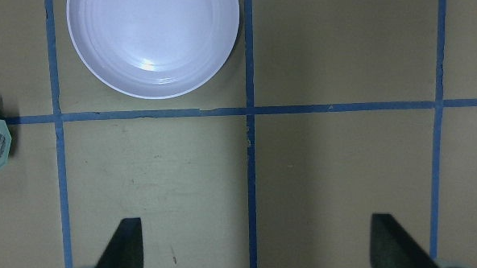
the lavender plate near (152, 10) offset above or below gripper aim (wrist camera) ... 120 mm up
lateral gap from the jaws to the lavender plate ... 103 mm to the left
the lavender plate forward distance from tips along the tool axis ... 307 mm
